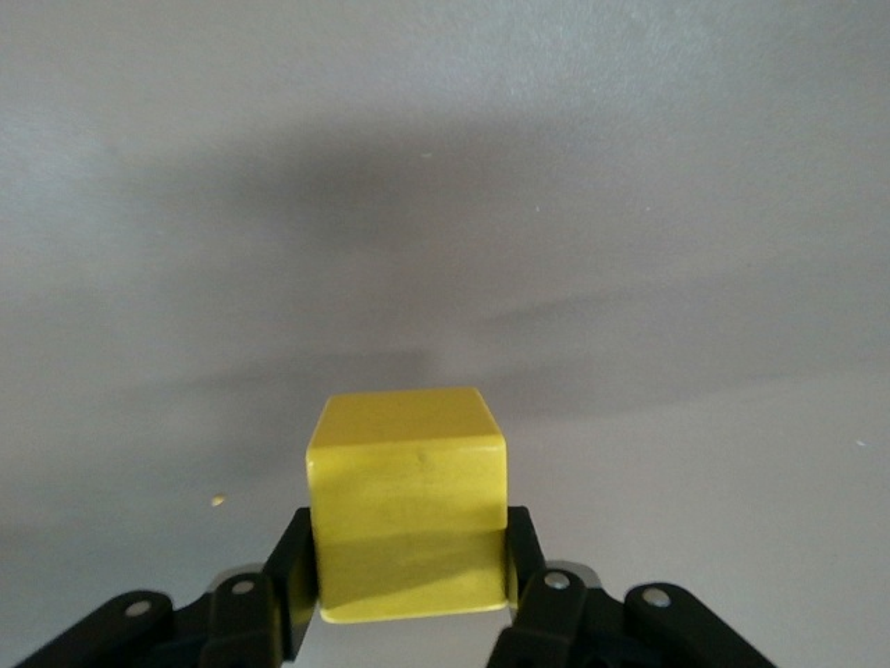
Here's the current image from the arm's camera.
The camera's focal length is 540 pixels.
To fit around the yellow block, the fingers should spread 4.7 cm.
